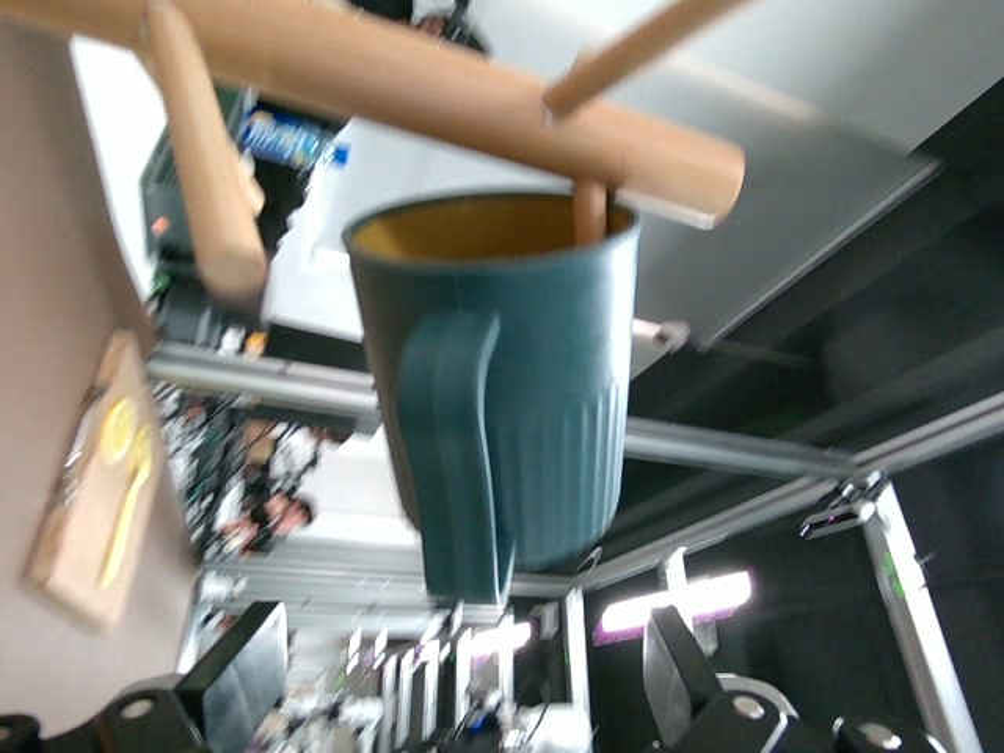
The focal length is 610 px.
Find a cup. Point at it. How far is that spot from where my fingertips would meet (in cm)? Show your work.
Where the fingertips would meet: pixel (468, 613), depth ≈ 16.4 cm
Cup: pixel (496, 325), depth ≈ 14.7 cm
Ahead = object depth − fingertip depth = 14.7 − 16.4 = -1.7 cm
Right of the fingertips ≈ 0.8 cm
Down from the fingertips ≈ -7.6 cm
Distance = √(ahead² + right² + down²) = √((-1.7)² + 0.8² + (-7.6)²) = 7.8 cm
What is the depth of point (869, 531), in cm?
111.5
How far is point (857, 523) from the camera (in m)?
1.079
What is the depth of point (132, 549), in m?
0.735
